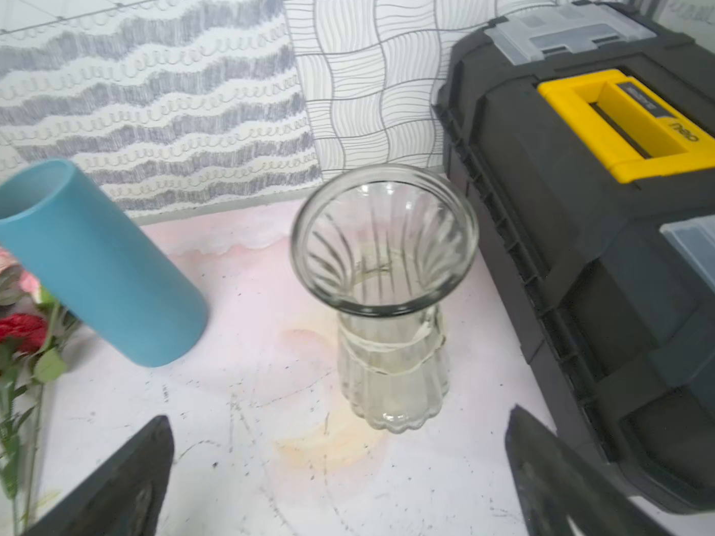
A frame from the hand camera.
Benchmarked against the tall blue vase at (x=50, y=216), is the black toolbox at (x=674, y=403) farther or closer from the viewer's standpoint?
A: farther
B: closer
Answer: B
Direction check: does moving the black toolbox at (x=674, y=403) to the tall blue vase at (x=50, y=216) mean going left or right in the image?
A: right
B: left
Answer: B
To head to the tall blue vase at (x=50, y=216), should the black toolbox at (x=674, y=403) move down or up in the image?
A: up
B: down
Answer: A
